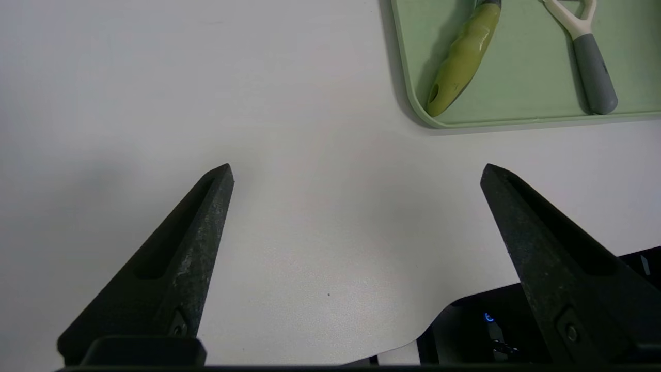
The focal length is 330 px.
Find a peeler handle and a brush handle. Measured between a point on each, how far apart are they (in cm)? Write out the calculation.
Peeler handle: pixel (593, 78), depth ~ 33.7 cm
Brush handle: pixel (460, 61), depth ~ 27.4 cm
Gap across the image ~ 16.2 cm
Depth gap = 33.7 - 27.4 = 6.3 cm
Straight-line distance = sqrt(gap across the image**2 + depth gap**2) = sqrt(16.2**2 + 6.3**2) = 17.4 cm
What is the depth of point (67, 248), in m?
0.203
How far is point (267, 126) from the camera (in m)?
0.249
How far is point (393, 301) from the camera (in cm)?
26.0
